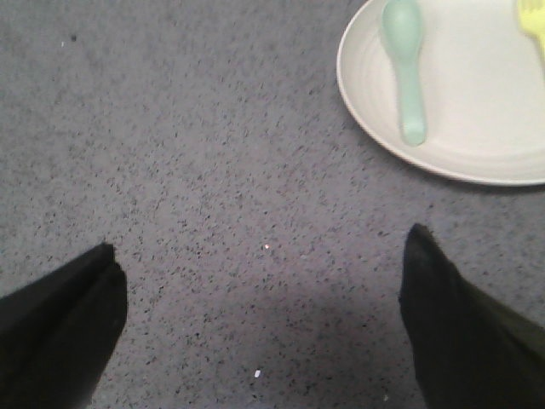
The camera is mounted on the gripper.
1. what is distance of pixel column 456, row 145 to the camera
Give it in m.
0.312
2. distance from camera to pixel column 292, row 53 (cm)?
39.3
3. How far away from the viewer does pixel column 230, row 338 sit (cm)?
28.1
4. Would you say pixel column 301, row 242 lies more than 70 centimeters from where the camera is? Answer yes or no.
No
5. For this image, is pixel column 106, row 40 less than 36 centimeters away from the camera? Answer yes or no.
No
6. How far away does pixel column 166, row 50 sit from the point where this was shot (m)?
0.432
